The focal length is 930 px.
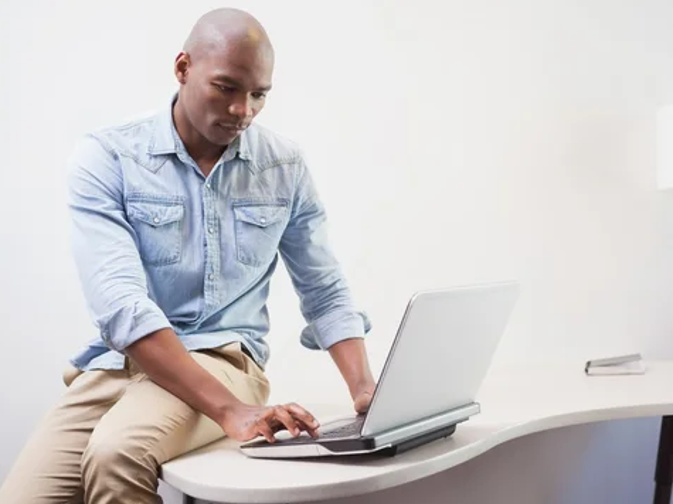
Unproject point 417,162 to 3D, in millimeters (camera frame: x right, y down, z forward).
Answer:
(224, -249, 2578)

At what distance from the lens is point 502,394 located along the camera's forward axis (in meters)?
2.08

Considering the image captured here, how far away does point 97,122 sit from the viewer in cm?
229

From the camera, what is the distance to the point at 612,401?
1922 millimetres

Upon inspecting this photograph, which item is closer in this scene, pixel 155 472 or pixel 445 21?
pixel 155 472

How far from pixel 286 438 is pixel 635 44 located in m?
1.87

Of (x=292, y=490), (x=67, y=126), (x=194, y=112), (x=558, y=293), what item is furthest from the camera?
(x=558, y=293)

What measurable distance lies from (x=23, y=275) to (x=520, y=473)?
1480 mm

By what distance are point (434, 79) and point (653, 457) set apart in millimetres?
1326

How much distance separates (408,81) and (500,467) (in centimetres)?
113

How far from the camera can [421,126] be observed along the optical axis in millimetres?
2583

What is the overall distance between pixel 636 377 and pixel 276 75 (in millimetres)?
1207

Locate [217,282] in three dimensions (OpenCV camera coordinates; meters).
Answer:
(-0.23, 0.06, 1.79)

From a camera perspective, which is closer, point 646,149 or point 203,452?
point 203,452

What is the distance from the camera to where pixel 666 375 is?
2330 millimetres

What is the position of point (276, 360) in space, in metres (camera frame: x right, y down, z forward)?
(-0.16, 0.28, 2.45)

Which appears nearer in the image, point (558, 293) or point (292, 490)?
point (292, 490)

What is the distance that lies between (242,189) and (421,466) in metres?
0.73

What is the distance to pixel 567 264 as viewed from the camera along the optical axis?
8.89ft

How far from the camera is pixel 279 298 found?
2.46 metres

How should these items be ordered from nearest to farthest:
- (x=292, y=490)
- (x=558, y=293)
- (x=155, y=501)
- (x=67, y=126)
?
(x=292, y=490), (x=155, y=501), (x=67, y=126), (x=558, y=293)

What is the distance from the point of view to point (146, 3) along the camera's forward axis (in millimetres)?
2333

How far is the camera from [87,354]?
1814 mm
